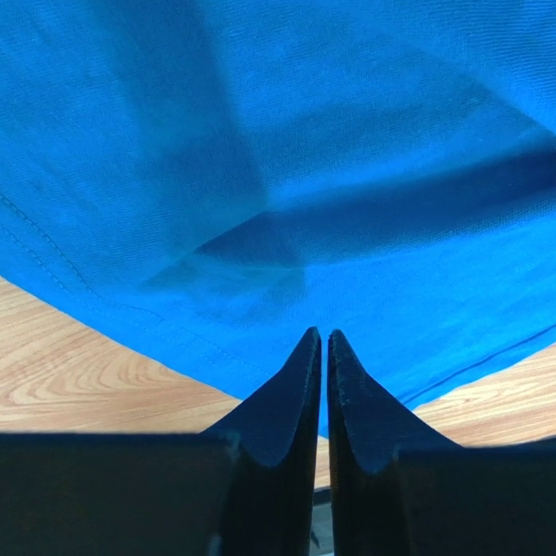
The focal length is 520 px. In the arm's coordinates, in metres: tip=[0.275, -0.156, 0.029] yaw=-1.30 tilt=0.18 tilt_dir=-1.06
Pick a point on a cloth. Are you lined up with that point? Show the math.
Cloth: at (408, 102)
Where the gripper would land: (313, 285)
Gap right in the picture ≈ 0.022 m
Gap up in the picture ≈ 0.063 m
Picture right, in the arm's axes = (cos(yaw), sin(yaw)) = (cos(-1.30), sin(-1.30)) = (0.267, -0.964)
Picture up, in the arm's axes = (-sin(yaw), cos(yaw)) = (0.964, 0.267)
Move = gap right × picture right + gap up × picture up = 0.022 × (0.267, -0.964) + 0.063 × (0.964, 0.267) = (0.067, -0.004) m
Goal = tip + move = (0.275, -0.156) + (0.067, -0.004) = (0.342, -0.160) m
Distance to move = √(0.067² + (-0.004)²) = 0.067 m
Lined up (within 0.02 m)? 0.067 ≥ 0.02, so no
